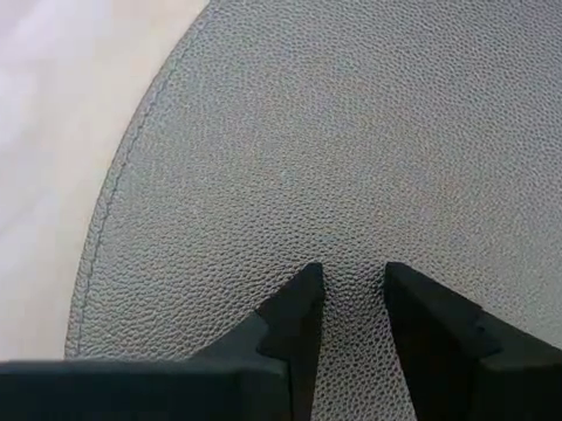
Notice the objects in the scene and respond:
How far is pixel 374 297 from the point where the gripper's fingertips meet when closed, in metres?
0.009

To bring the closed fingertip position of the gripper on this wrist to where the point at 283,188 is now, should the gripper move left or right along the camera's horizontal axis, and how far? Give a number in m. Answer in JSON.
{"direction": "left", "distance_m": 0.021}

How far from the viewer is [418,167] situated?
0.331 feet

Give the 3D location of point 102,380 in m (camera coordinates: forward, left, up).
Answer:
(0.036, 0.016, -0.015)

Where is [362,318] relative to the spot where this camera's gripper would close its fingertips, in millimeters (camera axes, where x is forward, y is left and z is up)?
(-9, 0, -9)

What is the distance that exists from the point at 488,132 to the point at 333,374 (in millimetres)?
78

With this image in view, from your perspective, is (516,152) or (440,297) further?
(516,152)

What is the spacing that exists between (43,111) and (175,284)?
0.169 feet

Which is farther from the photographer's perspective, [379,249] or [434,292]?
[379,249]

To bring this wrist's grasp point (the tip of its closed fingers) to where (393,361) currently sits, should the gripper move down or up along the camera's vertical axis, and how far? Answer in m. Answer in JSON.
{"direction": "down", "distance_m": 0.020}

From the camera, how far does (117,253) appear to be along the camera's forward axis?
0.098 meters

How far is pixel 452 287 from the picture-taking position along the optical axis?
3.97 inches

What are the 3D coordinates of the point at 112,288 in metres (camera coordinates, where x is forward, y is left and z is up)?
(0.097, 0.041, -0.019)

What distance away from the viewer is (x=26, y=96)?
96mm

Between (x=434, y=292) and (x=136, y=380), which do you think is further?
(x=434, y=292)

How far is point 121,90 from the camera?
0.316 feet

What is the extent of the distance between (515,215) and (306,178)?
6.0 centimetres

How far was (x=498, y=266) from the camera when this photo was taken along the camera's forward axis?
0.100 metres

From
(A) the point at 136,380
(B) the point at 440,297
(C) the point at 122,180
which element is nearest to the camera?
(A) the point at 136,380

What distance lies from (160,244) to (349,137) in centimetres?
5.6

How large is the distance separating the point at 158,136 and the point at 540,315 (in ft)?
0.374

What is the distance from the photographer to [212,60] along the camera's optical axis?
0.100 metres

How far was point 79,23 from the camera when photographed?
9.8 centimetres

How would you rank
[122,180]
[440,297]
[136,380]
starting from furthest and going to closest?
[122,180] → [440,297] → [136,380]

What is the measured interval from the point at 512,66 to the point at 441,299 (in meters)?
0.070

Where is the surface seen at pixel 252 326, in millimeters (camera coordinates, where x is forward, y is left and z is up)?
(68, 5, -21)

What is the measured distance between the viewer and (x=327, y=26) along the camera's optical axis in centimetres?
10.0
